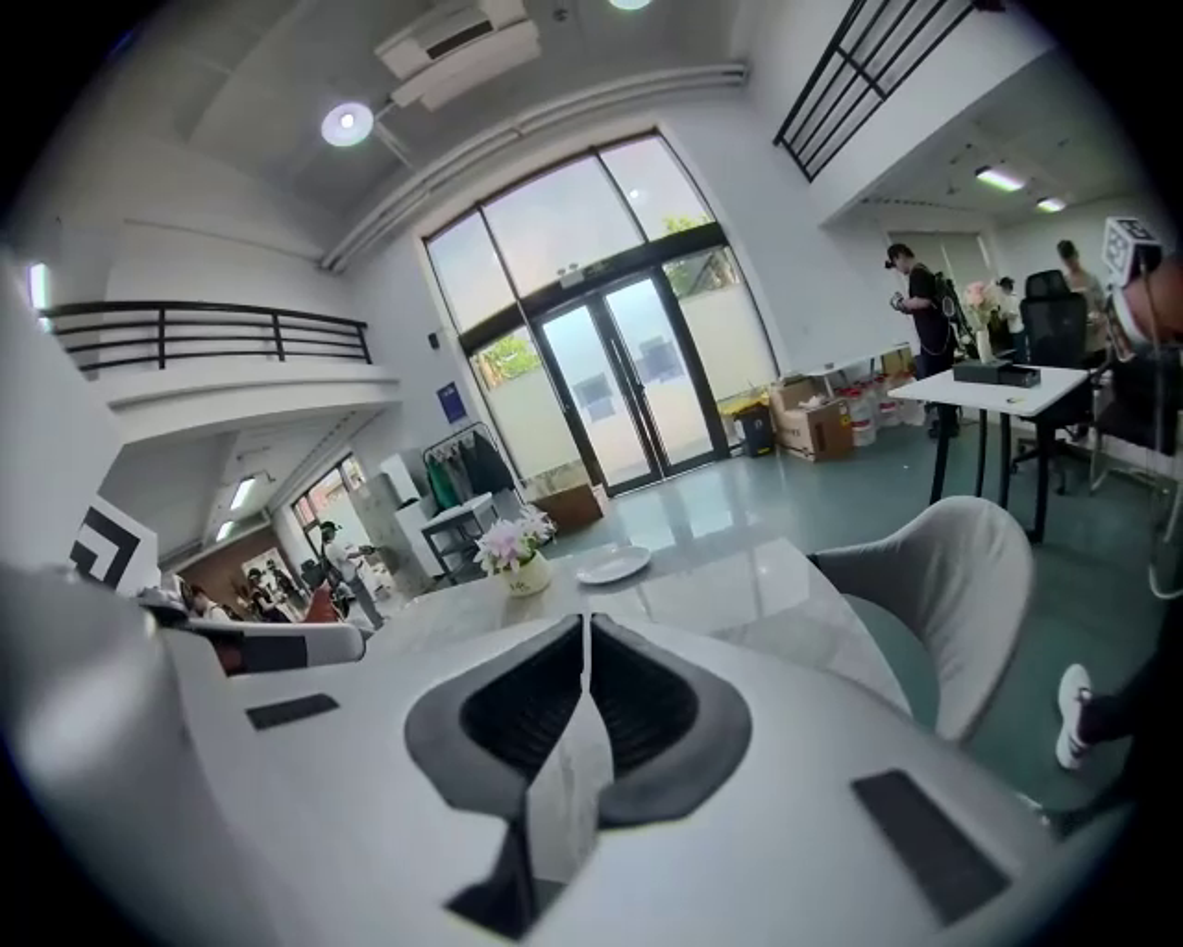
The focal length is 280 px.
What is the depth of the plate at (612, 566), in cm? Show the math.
True span ≈ 17.3 cm
Opposite edges: (578, 580), (648, 550)
Span in pixels = sqrt((648 - 578)^2 + (580 - 550)^2) = 76 px
Distance = focal length * true span / span in pixels = 280 * 17.3 / 76 = 63.7 cm
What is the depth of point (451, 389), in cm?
302.3
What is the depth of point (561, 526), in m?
3.062
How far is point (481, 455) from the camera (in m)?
2.979
